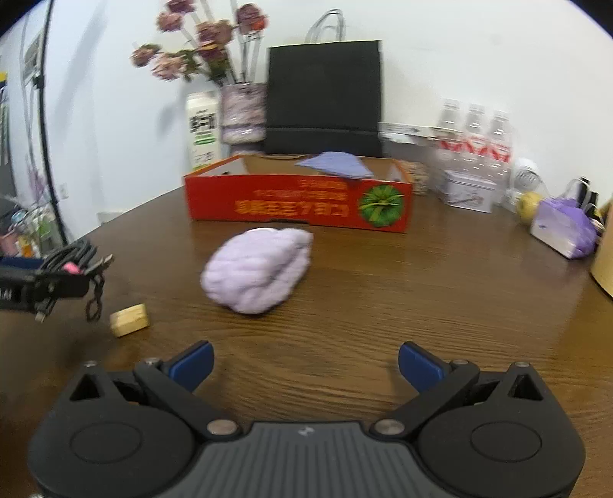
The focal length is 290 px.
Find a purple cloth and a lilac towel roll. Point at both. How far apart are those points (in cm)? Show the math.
Purple cloth: at (337, 165), depth: about 35.6 cm
Lilac towel roll: at (259, 268), depth: about 20.4 cm
Gap in the image plane: about 16.0 cm
Depth gap = 35.6 - 20.4 = 15.2 cm
Straight-line distance = sqrt(gap in the image plane^2 + depth gap^2) = sqrt(16.0^2 + 15.2^2) = 22.1 cm
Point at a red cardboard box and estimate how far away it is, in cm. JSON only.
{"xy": [299, 201], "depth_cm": 36.7}
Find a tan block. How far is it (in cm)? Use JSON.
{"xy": [129, 320], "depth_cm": 19.5}
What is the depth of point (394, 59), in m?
0.491
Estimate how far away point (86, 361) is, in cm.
16.7
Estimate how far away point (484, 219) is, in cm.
44.0
